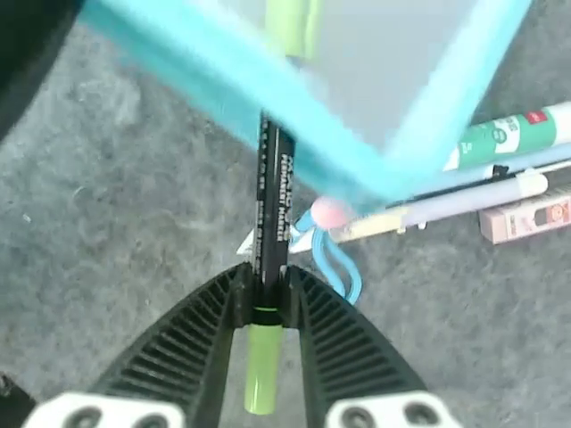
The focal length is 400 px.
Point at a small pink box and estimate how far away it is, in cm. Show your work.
Location: (531, 215)
Edges: (523, 200), (533, 234)
Size in the image = √((533 − 523)² + (234 − 200)²) = 35 px
Real size ≈ 2.0 cm
Distance from the camera = focal length × real size ÷ size in the image = 400 × 2.0 ÷ 35 = 22.9 cm
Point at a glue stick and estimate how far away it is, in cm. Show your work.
Location: (508, 134)
Edges: (503, 118), (513, 156)
Size in the image = √((513 − 503)² + (156 − 118)²) = 39 px
Real size ≈ 2.0 cm
Distance from the camera = focal length × real size ÷ size in the image = 400 × 2.0 ÷ 39 = 20.5 cm
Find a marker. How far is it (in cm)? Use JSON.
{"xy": [269, 197], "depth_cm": 13.0}
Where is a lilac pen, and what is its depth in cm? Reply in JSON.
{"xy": [482, 195], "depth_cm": 22.0}
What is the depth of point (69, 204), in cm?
22.0
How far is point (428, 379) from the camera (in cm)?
26.3
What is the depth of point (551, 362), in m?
0.262
